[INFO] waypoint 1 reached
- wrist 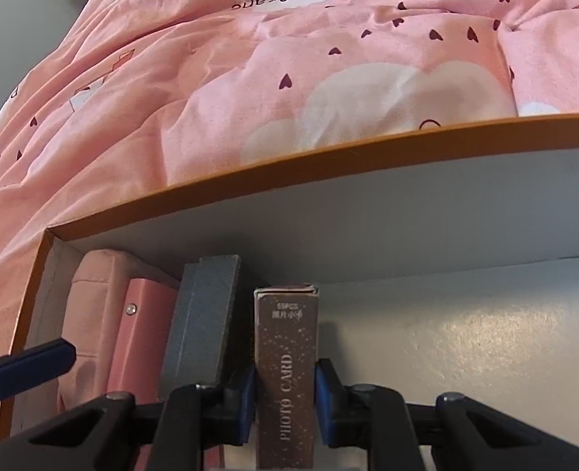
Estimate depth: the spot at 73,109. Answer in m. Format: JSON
{"estimate_m": 0.389}
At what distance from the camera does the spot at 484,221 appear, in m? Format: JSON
{"estimate_m": 0.171}
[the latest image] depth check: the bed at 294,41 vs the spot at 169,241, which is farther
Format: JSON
{"estimate": "bed at 294,41"}
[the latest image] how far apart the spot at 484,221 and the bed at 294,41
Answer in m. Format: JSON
{"estimate_m": 0.227}
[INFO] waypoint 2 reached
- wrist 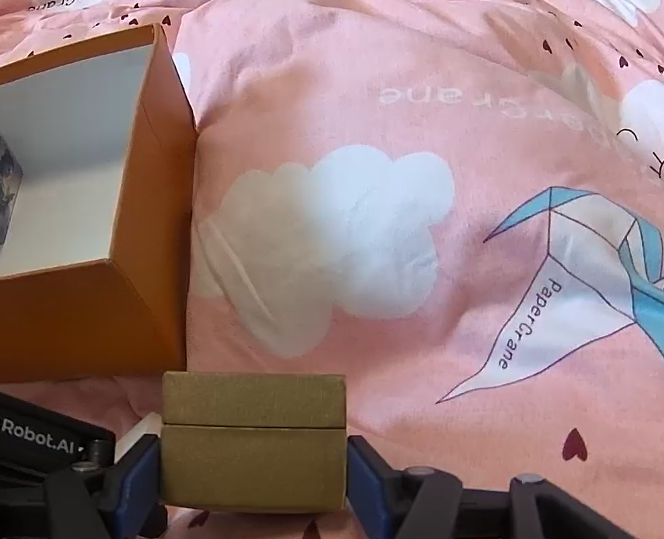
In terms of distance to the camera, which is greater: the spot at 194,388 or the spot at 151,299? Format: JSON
{"estimate": "spot at 151,299"}
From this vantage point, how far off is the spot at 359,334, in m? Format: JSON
{"estimate_m": 0.249}
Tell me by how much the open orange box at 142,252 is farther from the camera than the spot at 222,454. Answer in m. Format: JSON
{"estimate_m": 0.111}
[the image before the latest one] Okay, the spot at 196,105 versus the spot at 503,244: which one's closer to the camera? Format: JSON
{"estimate": "spot at 503,244"}
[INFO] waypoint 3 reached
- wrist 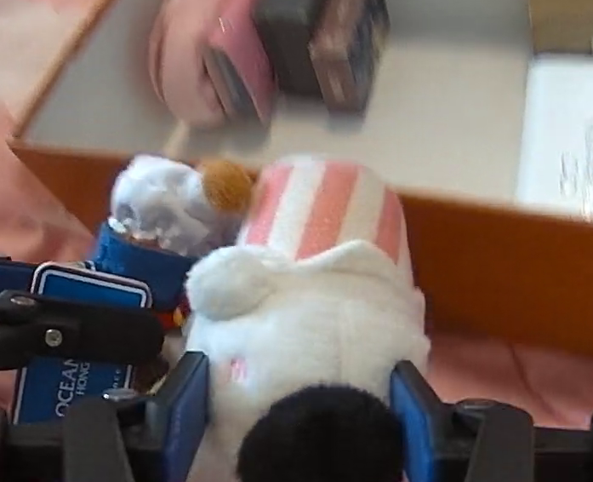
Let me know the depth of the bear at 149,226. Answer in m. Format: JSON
{"estimate_m": 0.213}
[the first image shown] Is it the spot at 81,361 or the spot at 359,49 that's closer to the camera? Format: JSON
{"estimate": "spot at 81,361"}
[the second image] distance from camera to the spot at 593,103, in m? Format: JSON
{"estimate_m": 0.383}
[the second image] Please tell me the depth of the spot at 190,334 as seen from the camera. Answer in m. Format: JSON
{"estimate_m": 0.289}
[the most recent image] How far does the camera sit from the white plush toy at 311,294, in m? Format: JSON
{"estimate_m": 0.139}
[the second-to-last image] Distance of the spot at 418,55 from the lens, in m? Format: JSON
{"estimate_m": 0.296}
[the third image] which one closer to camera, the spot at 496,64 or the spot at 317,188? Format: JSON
{"estimate": "spot at 317,188"}
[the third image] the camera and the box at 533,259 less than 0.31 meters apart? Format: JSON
{"estimate": true}
